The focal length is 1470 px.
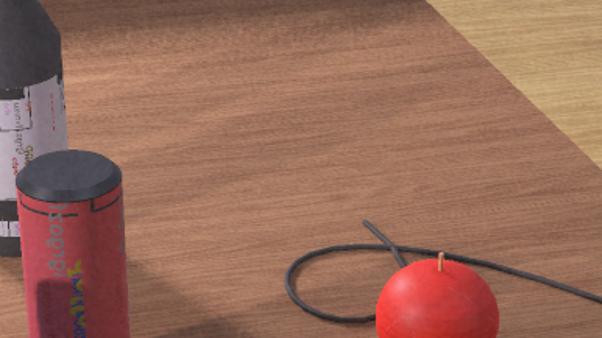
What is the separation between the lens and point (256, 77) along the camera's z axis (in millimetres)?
1173

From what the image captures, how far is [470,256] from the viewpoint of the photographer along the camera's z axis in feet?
3.029

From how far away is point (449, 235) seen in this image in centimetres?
94.6

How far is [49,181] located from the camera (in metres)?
0.715

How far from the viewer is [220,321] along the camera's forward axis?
2.791ft

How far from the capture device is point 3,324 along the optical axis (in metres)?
0.844

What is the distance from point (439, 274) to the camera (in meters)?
0.783

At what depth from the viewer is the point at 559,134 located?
1.083m
